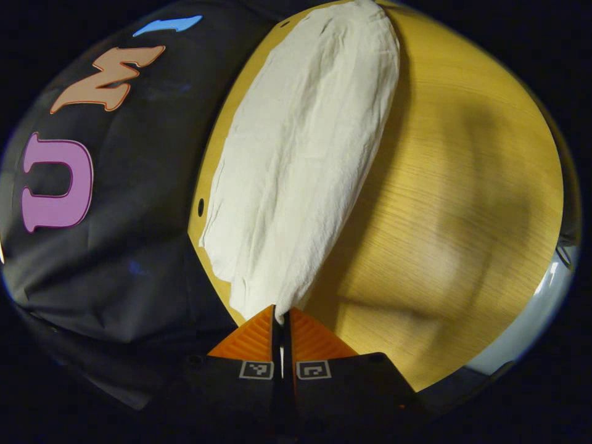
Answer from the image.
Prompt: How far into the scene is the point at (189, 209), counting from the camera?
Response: I'd estimate 0.583 m.

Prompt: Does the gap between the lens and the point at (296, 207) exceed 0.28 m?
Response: No.

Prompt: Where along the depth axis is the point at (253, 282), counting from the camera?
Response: Maybe 0.263 m.

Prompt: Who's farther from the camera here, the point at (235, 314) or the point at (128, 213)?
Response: The point at (128, 213), by depth.

